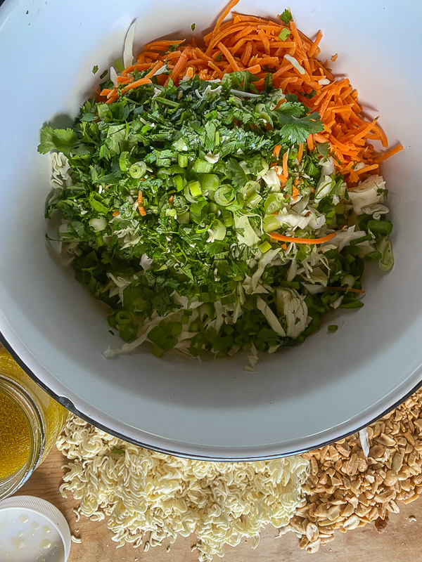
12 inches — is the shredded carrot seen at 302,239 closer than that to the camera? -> no
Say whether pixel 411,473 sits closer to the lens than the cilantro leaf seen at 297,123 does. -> no
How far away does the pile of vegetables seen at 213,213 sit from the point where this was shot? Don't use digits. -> nineteen inches
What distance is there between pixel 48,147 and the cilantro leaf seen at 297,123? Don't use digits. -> seven inches
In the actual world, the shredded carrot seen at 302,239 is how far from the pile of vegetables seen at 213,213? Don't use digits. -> three inches
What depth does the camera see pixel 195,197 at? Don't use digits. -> eighteen inches
